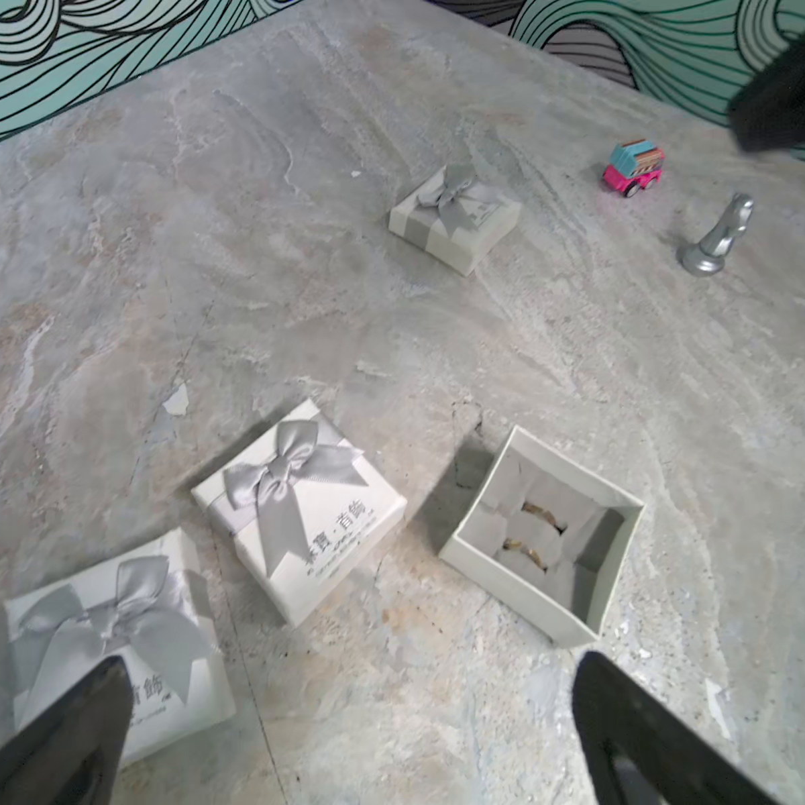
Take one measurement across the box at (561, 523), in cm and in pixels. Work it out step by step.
True span: about 7.7 cm
Edge pixels: (511, 607), (592, 473)
Span in the image = sqrt((592 - 511)^2 + (607 - 473)^2) = 157 px
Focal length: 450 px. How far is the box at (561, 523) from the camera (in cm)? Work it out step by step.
Distance = focal length * true span / span in the image = 450 * 7.7 / 157 = 22.1 cm
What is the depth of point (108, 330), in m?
0.303
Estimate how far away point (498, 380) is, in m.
0.298
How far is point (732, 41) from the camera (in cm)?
46.3
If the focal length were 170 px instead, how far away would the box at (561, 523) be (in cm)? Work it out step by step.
Distance = focal length * true span / span in the image = 170 * 7.7 / 157 = 8.3 cm
